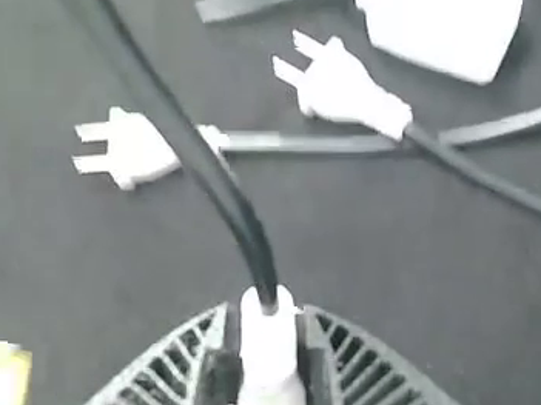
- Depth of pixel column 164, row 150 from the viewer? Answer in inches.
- 10.2 in
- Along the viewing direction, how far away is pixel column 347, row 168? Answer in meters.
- 0.247 m
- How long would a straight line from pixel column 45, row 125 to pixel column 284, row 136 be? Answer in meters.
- 0.097 m
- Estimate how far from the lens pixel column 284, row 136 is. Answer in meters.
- 0.257 m
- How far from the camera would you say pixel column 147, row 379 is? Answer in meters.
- 0.107 m
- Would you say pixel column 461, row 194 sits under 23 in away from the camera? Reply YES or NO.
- YES
